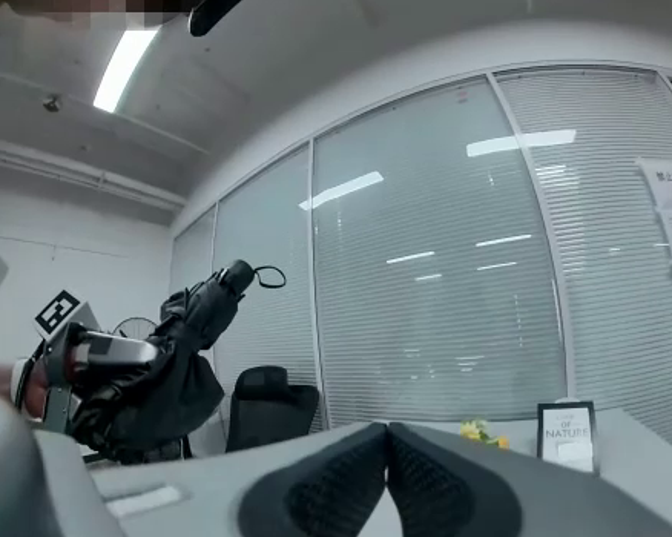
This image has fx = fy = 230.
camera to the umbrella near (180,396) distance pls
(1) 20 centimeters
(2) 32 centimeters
1
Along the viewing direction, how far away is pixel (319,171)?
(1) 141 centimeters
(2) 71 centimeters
1
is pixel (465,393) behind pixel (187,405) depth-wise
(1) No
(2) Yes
2
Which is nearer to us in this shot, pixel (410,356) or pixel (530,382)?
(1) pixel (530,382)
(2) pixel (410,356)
1
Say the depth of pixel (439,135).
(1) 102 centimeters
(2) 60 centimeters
1
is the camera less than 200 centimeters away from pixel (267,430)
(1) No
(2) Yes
2
